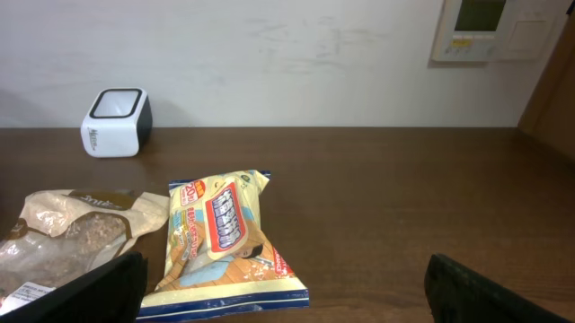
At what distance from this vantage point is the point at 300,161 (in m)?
0.507

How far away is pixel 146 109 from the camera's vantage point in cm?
55.6

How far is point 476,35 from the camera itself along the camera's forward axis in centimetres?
57.4

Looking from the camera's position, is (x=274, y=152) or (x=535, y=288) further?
(x=274, y=152)

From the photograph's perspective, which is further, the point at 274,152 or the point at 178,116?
the point at 178,116

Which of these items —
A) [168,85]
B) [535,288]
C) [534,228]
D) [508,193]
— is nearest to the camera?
[535,288]

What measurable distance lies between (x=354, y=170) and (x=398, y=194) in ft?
0.270

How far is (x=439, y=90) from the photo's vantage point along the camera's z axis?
24.74 inches

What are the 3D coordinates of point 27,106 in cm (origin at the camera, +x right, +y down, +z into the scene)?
(-53.2, -11.2, 59.6)

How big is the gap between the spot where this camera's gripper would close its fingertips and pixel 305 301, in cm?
15.9

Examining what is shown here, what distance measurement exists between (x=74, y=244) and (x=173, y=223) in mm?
95

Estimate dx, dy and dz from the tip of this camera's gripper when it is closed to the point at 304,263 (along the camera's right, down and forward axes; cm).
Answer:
(2.1, 7.6, 21.8)

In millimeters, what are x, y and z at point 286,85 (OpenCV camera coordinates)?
(3, -155, 605)

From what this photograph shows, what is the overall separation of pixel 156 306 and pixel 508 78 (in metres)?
0.764

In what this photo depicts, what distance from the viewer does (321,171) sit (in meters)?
0.481

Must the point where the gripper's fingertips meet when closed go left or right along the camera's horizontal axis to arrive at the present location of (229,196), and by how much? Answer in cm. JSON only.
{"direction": "left", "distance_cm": 6.2}

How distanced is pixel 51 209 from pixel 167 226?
0.119 metres

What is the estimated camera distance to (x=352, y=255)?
1.062 ft

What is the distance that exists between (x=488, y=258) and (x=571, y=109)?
17.93 inches

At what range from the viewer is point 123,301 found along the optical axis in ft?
0.270

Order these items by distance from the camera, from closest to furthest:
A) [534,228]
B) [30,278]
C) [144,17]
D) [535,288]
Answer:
[30,278], [535,288], [534,228], [144,17]

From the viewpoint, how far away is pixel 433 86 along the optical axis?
2.044 ft

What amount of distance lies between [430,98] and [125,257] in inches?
26.90

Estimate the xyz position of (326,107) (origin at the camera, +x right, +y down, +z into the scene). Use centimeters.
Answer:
(9.0, -11.6, 63.3)

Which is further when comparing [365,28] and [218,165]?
[365,28]

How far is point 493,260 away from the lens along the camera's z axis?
321mm

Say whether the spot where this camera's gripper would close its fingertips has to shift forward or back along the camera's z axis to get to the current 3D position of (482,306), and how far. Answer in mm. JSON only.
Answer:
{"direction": "back", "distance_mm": 26}
